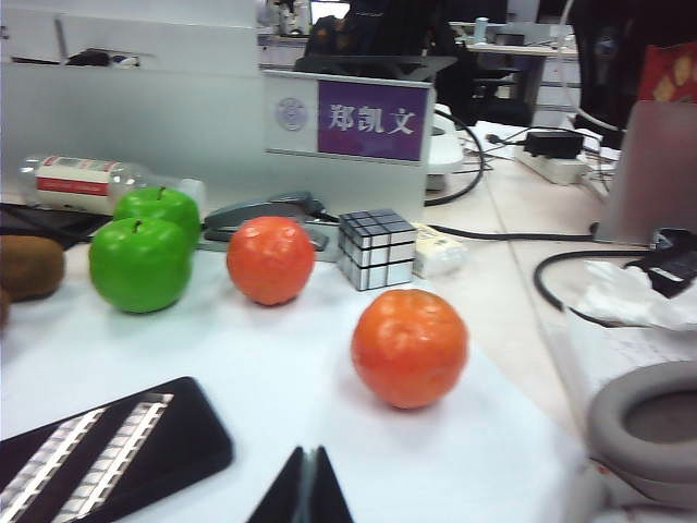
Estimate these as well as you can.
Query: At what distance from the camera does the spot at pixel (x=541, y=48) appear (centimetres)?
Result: 340.4 centimeters
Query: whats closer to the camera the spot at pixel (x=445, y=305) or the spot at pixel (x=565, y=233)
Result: the spot at pixel (x=445, y=305)
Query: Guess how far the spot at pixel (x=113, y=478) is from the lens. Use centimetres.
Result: 26.3 centimeters
